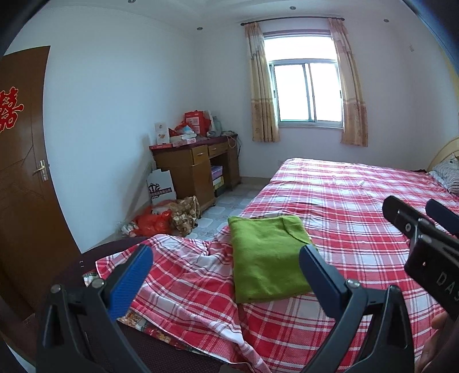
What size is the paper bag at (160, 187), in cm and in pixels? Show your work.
Physical size ≈ 35.1 cm
Edges: (156, 169), (164, 200)
Size in pixels = sqrt((164 - 156)^2 + (200 - 169)^2) = 32 px
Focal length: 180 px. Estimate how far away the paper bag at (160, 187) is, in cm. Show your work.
Distance from the camera = focal length * physical size / size in pixels = 180 * 35.1 / 32 = 197.4 cm
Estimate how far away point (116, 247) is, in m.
0.491
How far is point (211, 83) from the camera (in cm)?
238.7
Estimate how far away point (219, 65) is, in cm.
222.9
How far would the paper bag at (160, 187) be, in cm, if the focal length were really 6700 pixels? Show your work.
Distance from the camera = focal length * physical size / size in pixels = 6700 * 35.1 / 32 = 7349.1 cm
